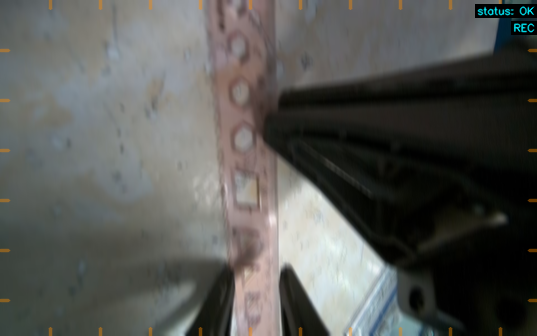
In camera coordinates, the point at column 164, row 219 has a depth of 2.9 inches.
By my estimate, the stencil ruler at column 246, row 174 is 3.5 inches from the camera.
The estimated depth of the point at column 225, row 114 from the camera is 3.1 inches.
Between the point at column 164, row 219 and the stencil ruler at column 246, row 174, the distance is 1.5 inches.
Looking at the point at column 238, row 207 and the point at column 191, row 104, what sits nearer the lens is the point at column 191, row 104.
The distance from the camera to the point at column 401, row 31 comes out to 5.4 inches.
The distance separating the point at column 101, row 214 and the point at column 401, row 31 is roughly 8.1 inches.
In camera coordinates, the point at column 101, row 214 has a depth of 2.4 inches.
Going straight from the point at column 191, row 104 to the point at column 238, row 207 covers 1.8 inches.
